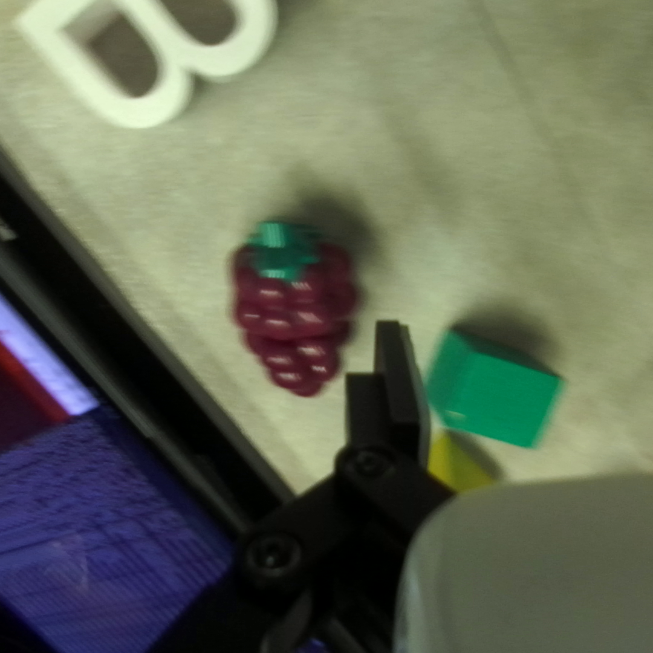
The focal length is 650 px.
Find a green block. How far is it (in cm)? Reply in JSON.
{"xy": [491, 389], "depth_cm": 24.5}
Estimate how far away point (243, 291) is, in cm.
21.8
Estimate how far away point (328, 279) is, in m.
0.21
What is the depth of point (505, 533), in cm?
7.5
